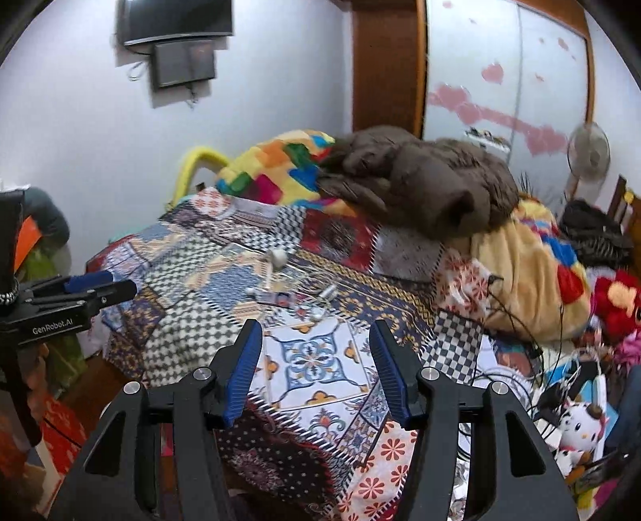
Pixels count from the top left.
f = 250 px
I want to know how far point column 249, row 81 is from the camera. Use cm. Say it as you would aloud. one hundred thirty-seven centimetres
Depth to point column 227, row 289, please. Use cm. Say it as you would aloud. forty-seven centimetres
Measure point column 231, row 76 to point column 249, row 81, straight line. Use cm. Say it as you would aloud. seventeen centimetres
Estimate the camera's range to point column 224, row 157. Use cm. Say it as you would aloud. one hundred forty-four centimetres
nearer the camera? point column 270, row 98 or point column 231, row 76 point column 231, row 76
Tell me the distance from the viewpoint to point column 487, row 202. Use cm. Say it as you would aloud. forty-two centimetres
